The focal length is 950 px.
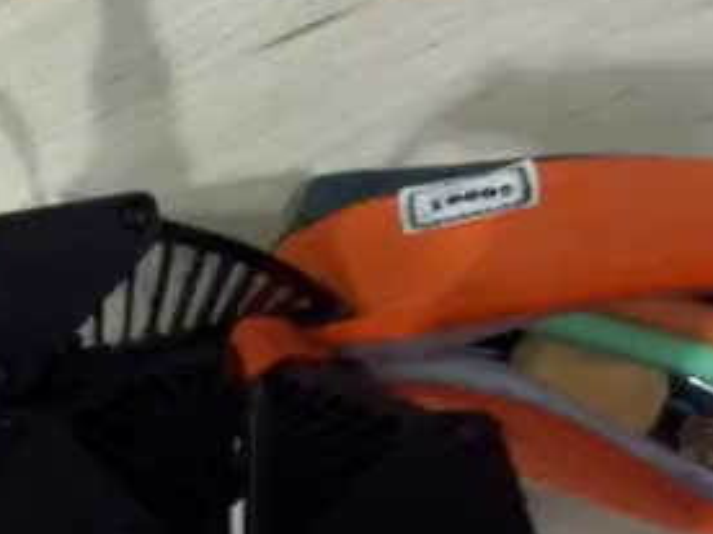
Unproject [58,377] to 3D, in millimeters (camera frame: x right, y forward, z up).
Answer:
(-65, 199, -24)

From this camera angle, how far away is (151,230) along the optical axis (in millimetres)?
203

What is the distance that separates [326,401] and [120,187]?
20.6 cm

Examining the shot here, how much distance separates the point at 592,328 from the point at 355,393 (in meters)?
0.129

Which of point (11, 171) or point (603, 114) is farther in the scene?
point (11, 171)

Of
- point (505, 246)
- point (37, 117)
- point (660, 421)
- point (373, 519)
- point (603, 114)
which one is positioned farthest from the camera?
point (37, 117)

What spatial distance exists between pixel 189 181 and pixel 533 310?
15.1 centimetres

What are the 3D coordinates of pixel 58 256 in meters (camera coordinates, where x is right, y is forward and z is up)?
(-0.063, 0.195, 0.002)

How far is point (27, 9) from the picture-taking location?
0.345 metres

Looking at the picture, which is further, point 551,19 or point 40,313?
point 551,19

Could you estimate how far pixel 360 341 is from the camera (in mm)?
230

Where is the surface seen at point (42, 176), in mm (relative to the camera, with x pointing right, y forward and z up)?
(-118, 345, 34)

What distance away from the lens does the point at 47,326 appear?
0.636ft

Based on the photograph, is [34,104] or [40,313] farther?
[34,104]

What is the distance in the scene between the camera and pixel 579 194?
0.787 feet

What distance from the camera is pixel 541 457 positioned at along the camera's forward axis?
0.807 feet

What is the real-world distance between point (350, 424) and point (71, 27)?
0.804 feet

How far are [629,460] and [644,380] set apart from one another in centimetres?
3.4

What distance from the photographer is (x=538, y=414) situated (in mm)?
240

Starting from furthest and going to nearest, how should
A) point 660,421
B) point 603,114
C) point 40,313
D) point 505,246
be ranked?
point 603,114, point 660,421, point 505,246, point 40,313

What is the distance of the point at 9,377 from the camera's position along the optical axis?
0.190 metres

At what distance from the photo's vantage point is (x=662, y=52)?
1.008ft

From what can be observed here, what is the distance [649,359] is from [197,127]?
6.60 inches
